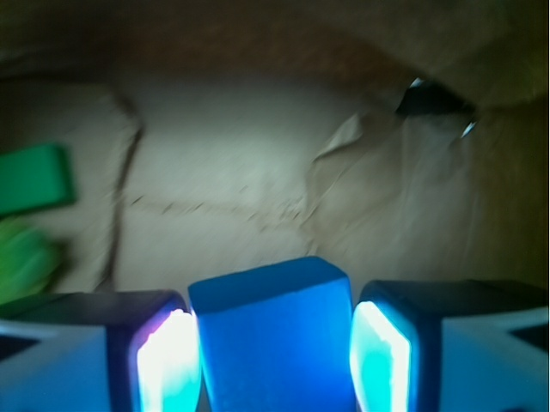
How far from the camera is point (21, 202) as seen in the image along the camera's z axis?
13.4 centimetres

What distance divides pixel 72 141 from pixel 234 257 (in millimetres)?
106

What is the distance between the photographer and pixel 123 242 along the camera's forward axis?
149mm

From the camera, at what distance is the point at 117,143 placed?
14.7 cm

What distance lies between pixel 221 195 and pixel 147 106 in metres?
0.06

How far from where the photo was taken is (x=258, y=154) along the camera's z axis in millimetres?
152

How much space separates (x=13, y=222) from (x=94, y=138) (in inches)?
2.26

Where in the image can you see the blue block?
(272, 343)

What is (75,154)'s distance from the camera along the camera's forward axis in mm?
145

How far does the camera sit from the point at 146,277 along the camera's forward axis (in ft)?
0.49

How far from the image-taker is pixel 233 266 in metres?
0.15

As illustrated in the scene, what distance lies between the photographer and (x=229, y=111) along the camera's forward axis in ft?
0.49

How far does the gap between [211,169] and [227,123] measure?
2.6 cm

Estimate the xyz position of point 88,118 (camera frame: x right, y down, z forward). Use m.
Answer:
(-0.092, -0.049, 0.146)

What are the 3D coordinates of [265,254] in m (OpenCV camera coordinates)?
(0.002, 0.024, 0.154)
